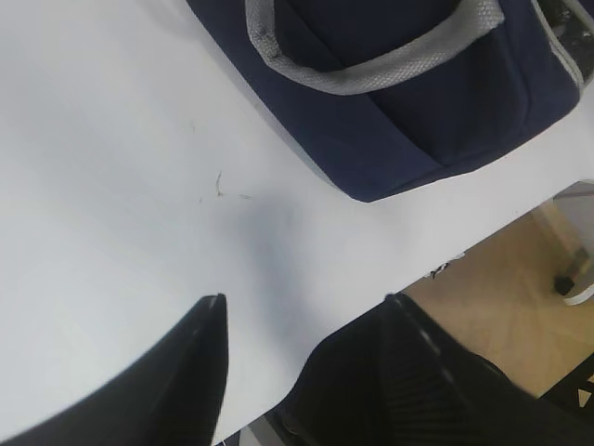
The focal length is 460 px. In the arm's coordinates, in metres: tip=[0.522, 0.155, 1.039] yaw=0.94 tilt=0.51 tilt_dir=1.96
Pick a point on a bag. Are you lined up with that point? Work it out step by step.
Bag: pixel (403, 95)
Spot straight below the gripper: (209, 269)
Offset right in the image ≈ 0.086 m
Offset up in the image ≈ 0.105 m
Image right, in the arm's axes = (cos(yaw), sin(yaw)) = (cos(0.94), sin(0.94)) = (0.590, 0.808)
Image up, in the arm's axes = (-sin(yaw), cos(yaw)) = (-0.808, 0.590)
Move = offset right · image right + offset up · image up = 0.086 · (0.590, 0.808) + 0.105 · (-0.808, 0.590) = (-0.034, 0.131) m
New position = tip + move = (0.522, 0.155) + (-0.034, 0.131) = (0.488, 0.286) m
Length of the move = √((-0.034)² + 0.131²) = 0.135 m
Lined up (within 0.02 m)? 0.135 ≥ 0.02, so no
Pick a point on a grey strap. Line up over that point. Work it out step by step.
Grey strap: pixel (475, 18)
Spot straight below the gripper: (209, 269)
Offset right in the image ≈ 0.084 m
Offset up in the image ≈ 0.119 m
Image right, in the arm's axes = (cos(yaw), sin(yaw)) = (cos(0.94), sin(0.94)) = (0.590, 0.808)
Image up, in the arm's axes = (-sin(yaw), cos(yaw)) = (-0.808, 0.590)
Move = offset right · image right + offset up · image up = 0.084 · (0.590, 0.808) + 0.119 · (-0.808, 0.590) = (-0.047, 0.138) m
New position = tip + move = (0.522, 0.155) + (-0.047, 0.138) = (0.475, 0.293) m
Length of the move = √((-0.047)² + 0.138²) = 0.146 m
Already lined up (within 0.02 m)? 0.146 ≥ 0.02, so no
